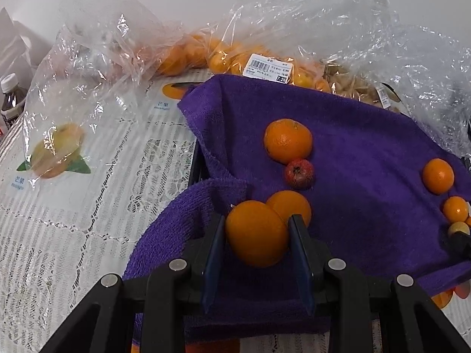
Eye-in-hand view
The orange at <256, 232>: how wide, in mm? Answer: 29
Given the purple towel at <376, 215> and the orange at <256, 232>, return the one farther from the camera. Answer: purple towel
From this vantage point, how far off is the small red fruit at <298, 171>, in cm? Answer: 17.4
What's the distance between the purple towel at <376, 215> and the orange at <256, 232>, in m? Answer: 0.128
